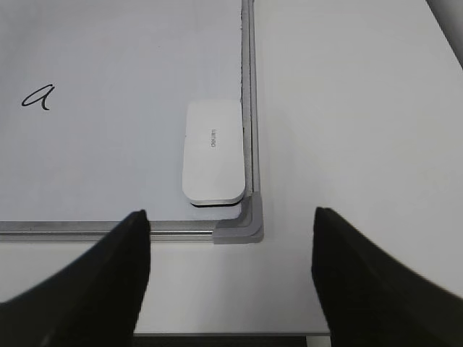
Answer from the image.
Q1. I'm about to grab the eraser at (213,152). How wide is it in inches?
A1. 2.6 in

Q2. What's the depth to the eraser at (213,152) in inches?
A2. 14.7 in

